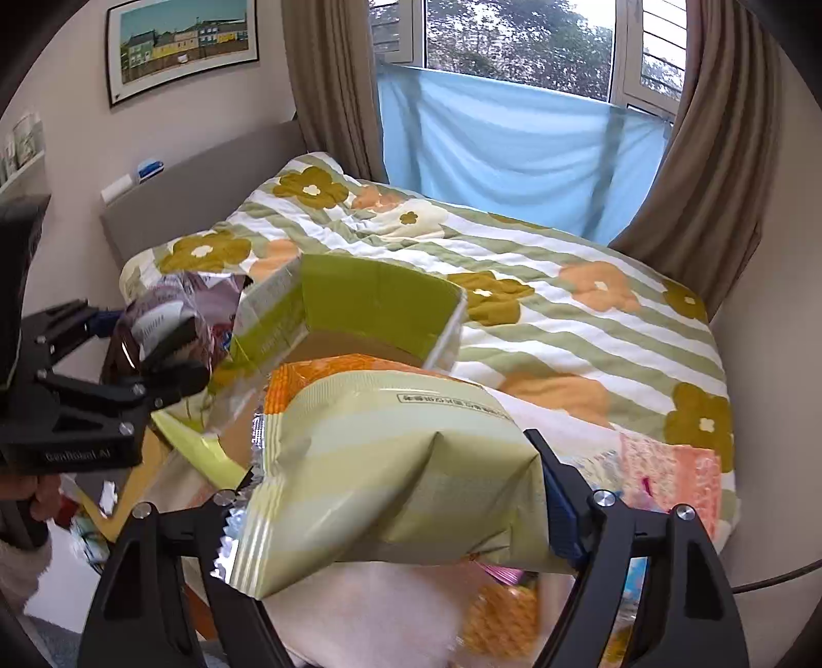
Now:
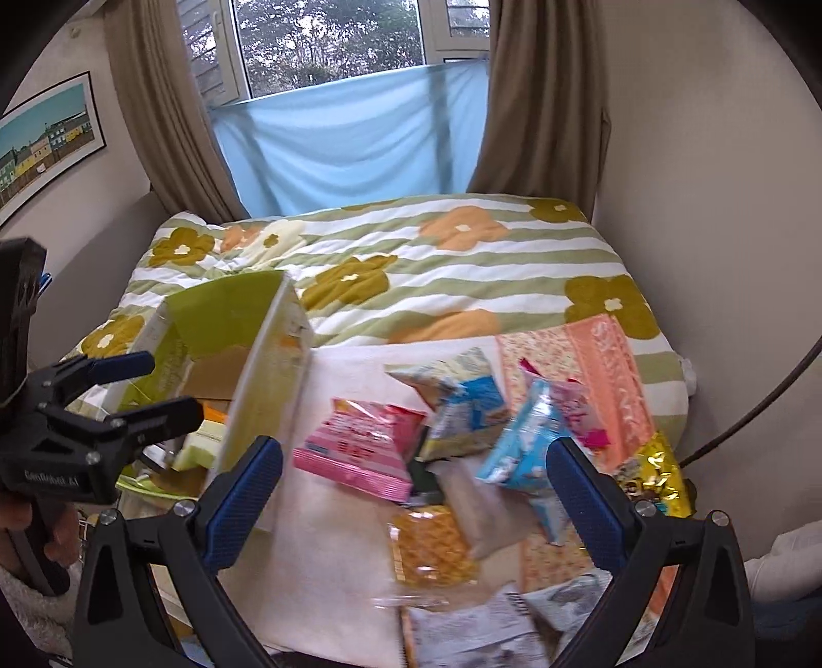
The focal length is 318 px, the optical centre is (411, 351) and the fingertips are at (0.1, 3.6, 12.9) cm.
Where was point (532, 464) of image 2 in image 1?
[624, 586]
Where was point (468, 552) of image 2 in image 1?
[534, 636]
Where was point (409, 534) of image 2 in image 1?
[494, 608]
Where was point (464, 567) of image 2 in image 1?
[524, 647]
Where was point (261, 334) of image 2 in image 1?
[434, 352]
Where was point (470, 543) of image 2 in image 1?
[541, 631]
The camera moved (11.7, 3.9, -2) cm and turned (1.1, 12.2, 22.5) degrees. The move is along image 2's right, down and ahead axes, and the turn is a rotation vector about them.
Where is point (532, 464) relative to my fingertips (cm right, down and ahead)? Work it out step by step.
In image 1: (624, 586)
Lens distortion: too large to triangulate
Depth by eye ~ 23.0 cm
Right of the camera ~ 9.7 cm
Down from the camera ~ 9.1 cm
Offset = (right, down, depth) - fingertips = (9.7, 9.1, 23.0) - (0.1, 3.6, 12.9) = (9.6, 5.5, 10.1) cm
Between the fingers? no
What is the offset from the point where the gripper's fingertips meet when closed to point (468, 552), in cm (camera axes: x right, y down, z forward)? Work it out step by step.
In image 1: (534, 636)
Lens distortion: too large to triangulate
Depth by eye ~ 23.3 cm
Right of the camera ~ 4.9 cm
Down from the camera ~ 17.5 cm
Offset = (right, down, depth) - fingertips = (4.9, 17.5, 23.3) - (0.1, 3.6, 12.9) = (4.8, 13.9, 10.4) cm
Between the fingers? no
